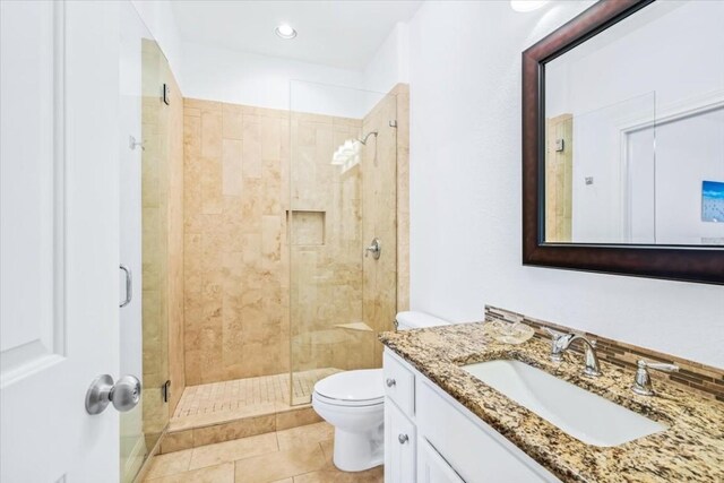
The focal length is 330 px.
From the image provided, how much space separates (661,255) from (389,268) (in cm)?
165

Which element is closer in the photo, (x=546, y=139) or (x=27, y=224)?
(x=27, y=224)

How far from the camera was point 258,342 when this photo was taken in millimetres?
2715

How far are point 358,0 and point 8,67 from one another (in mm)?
2098

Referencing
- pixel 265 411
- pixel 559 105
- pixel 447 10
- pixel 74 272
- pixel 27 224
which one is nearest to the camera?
pixel 27 224

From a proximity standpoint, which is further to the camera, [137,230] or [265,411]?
[265,411]

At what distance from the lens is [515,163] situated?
136cm

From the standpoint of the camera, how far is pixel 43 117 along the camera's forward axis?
48cm

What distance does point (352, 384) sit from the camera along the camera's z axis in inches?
74.1

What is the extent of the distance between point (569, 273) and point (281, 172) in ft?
7.42

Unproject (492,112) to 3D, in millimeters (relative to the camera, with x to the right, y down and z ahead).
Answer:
(585, -577, 1475)

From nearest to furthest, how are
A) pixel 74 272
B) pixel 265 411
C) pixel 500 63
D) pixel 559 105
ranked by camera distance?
1. pixel 74 272
2. pixel 559 105
3. pixel 500 63
4. pixel 265 411

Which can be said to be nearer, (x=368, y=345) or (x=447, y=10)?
(x=447, y=10)

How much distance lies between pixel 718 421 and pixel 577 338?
1.11ft

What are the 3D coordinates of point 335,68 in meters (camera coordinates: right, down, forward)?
(-0.24, -1.53, 2.92)

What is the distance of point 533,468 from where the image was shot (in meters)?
0.64

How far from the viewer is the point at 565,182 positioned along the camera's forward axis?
114 cm

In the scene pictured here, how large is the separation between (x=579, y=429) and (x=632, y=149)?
79cm

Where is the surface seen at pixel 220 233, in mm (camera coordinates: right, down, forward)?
(-1128, -63, 2619)

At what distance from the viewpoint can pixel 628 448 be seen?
608 millimetres

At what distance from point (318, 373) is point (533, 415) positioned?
74.2 inches

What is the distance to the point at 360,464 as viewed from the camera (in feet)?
5.71

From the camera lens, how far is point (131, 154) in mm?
1543
